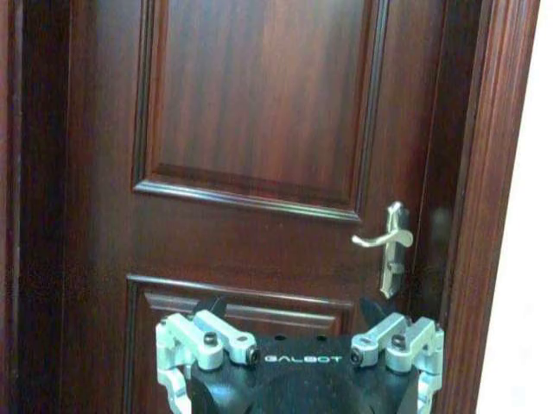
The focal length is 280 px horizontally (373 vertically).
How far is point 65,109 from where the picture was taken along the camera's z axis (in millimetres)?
478

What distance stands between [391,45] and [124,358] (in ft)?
2.22

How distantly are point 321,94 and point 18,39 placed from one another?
1.525 feet

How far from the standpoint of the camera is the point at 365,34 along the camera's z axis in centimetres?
52.1

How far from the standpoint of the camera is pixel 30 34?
0.41m

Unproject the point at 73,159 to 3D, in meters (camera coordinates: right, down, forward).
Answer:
(-0.370, -0.066, 0.495)

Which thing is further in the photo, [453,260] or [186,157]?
[186,157]

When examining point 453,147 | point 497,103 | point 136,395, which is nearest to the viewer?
point 497,103

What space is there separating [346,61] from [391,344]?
473 mm

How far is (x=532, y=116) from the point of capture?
1.500 ft

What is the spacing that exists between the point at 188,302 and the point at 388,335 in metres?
0.47

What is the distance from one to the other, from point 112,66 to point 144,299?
0.32 metres

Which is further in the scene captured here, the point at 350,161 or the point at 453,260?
the point at 350,161

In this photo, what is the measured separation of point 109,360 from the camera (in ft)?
1.74

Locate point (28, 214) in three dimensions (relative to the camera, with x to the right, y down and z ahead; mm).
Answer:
(-387, 6, 424)

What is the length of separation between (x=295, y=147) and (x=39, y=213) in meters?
0.43

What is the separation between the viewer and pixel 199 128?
1.685 feet

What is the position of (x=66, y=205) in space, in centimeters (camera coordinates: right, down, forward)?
(-38.5, -0.5, 49.8)

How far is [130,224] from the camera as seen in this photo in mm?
515

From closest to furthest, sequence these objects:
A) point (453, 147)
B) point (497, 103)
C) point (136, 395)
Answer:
point (497, 103), point (453, 147), point (136, 395)

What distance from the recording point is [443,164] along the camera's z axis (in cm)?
49.4

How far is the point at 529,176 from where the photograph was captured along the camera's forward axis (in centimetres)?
46.4

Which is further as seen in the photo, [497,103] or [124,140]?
[124,140]
